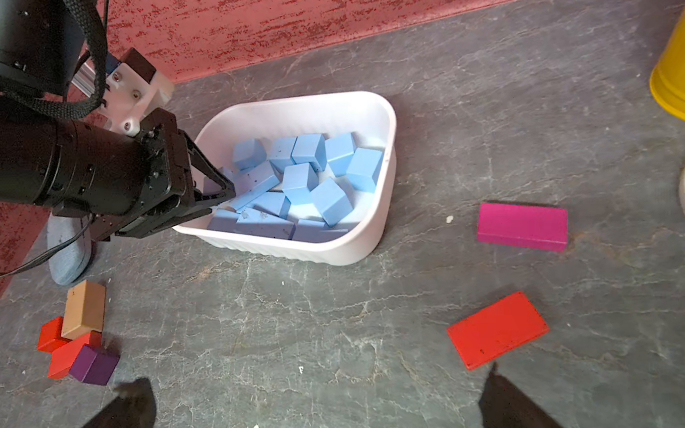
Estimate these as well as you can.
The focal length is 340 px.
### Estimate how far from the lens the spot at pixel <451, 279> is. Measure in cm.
29.1cm

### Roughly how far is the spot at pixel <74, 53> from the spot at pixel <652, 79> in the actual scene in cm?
43.8cm

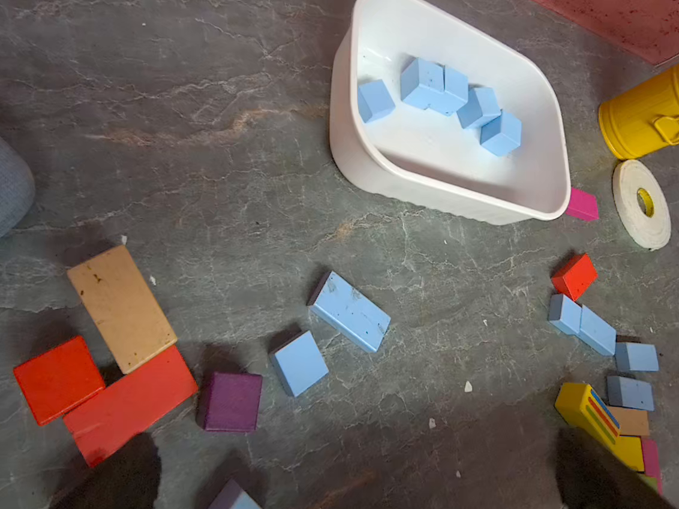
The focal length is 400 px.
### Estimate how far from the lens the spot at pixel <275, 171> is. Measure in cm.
31.3cm

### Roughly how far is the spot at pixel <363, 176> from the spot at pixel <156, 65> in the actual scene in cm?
16.7cm

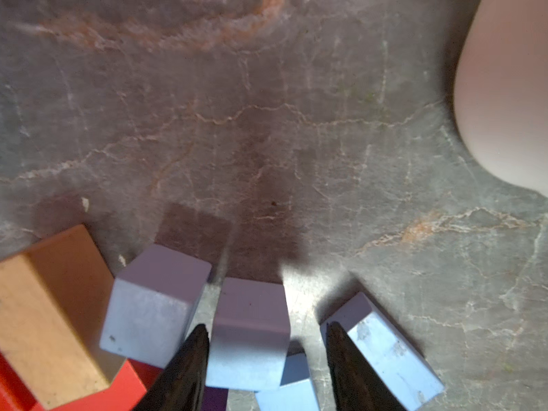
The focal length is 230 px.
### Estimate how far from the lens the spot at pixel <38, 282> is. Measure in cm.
7.9cm

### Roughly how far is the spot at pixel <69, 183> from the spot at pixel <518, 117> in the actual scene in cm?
16.5cm

